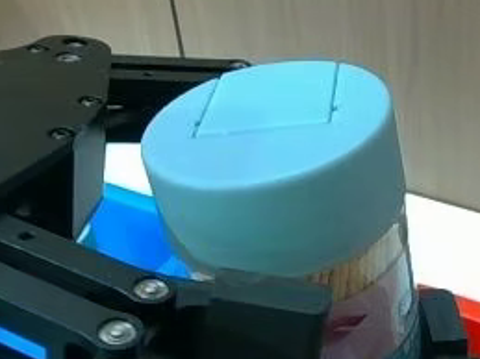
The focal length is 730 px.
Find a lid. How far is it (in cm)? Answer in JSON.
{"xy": [273, 160], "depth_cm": 11.4}
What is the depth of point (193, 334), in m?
0.106
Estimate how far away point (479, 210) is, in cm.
60.0
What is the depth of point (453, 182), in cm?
60.1
